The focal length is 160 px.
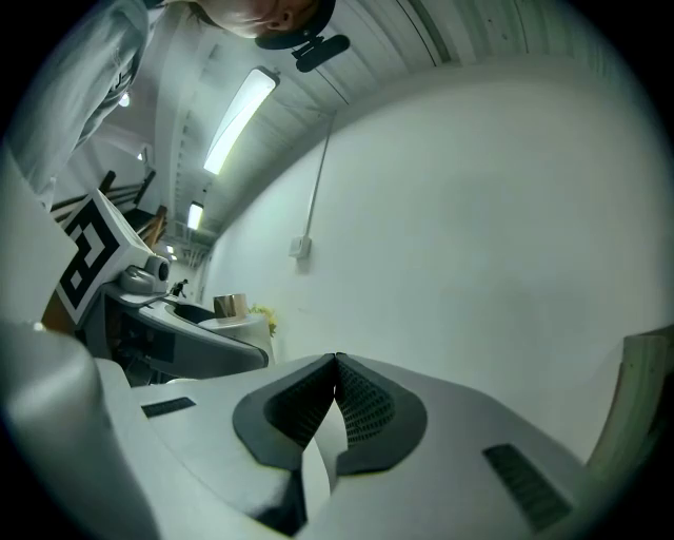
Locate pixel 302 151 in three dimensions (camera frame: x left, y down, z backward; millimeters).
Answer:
(287, -933, -1097)

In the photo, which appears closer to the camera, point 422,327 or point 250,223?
point 422,327

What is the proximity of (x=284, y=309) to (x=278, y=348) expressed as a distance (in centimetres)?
17.4

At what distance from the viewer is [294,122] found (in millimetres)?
1113

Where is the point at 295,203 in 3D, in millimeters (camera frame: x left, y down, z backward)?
(250, -376, -870)

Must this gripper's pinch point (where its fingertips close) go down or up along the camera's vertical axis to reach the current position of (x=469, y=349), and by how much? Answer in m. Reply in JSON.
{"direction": "down", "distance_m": 0.114}

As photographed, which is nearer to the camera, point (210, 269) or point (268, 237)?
point (268, 237)

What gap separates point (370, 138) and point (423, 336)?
823 mm

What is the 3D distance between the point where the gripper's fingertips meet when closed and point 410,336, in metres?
0.308

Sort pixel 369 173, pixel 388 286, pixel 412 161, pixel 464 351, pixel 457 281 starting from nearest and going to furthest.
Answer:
pixel 464 351, pixel 457 281, pixel 388 286, pixel 412 161, pixel 369 173

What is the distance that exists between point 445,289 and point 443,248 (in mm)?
99

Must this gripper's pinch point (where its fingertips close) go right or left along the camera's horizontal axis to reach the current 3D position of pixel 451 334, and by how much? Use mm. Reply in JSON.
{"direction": "right", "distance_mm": 246}

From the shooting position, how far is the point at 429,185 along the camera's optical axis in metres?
0.402

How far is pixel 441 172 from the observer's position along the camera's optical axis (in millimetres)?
383

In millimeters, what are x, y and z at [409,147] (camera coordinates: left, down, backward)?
(-258, -444, -477)

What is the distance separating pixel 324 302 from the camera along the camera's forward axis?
0.530 meters

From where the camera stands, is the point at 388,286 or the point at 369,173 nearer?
the point at 388,286

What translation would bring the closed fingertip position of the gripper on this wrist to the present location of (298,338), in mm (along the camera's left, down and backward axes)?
(144, 209, -458)

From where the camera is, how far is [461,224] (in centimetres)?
32.6

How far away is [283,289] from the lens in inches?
27.83

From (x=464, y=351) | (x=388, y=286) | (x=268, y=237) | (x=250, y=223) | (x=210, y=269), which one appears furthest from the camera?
(x=210, y=269)

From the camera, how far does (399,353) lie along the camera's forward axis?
0.340m

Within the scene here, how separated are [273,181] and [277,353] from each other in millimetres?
1395

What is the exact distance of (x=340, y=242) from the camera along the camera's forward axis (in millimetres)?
559

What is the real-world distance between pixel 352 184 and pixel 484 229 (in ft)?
1.622

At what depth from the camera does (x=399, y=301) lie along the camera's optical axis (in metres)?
0.379

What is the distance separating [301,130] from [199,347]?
5.739ft
